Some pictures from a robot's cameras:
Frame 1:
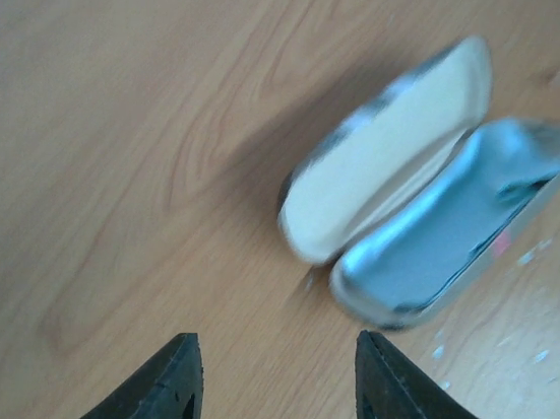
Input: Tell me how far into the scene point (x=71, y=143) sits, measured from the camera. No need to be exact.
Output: ~9 inches
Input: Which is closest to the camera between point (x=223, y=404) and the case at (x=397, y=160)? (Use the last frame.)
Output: point (x=223, y=404)
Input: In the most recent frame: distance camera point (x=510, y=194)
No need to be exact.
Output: ~8 inches
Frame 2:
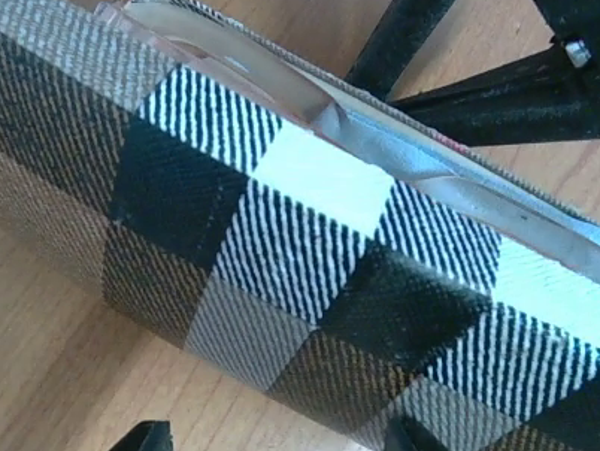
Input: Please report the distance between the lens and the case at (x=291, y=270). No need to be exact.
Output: ~3 inches
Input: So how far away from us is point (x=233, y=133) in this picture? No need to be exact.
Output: ~3 inches
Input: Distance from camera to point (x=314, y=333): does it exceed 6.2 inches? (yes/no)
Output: no
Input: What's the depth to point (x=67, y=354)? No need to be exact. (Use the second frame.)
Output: ~5 inches
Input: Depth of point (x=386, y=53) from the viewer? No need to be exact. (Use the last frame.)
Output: ~6 inches
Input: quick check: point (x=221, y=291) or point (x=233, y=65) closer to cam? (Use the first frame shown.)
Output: point (x=221, y=291)
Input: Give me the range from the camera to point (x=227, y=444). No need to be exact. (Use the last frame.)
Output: ~6 inches
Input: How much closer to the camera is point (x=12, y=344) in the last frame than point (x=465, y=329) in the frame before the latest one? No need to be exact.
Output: 4 inches
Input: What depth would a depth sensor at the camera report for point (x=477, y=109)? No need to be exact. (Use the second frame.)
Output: ~6 inches
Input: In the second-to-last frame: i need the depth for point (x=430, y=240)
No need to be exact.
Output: ~8 inches
